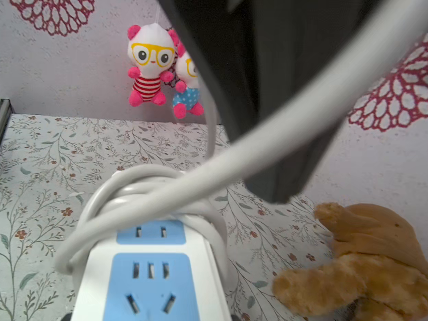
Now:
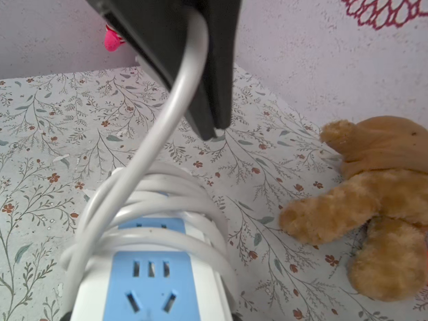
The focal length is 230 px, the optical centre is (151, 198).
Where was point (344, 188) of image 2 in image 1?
[333, 266]
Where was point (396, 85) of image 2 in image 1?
[381, 179]
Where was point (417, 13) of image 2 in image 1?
[397, 124]
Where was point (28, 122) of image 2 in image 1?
[51, 157]
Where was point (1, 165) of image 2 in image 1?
[21, 193]
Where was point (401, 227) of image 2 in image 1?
[385, 312]
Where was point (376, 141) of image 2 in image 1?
[363, 226]
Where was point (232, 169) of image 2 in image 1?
[232, 229]
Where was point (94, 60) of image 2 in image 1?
[117, 111]
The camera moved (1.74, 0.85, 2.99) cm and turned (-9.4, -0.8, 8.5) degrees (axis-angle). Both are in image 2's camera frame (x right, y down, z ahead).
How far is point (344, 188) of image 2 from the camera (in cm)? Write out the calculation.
Match in image 1: (333, 266)
Lens distortion: small, but non-square pixels can throw off triangulation
Depth ≈ 30.8 cm
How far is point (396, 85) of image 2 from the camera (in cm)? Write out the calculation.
Match in image 1: (381, 179)
Lens distortion: small, but non-square pixels can throw off triangulation
Depth ≈ 41.9 cm
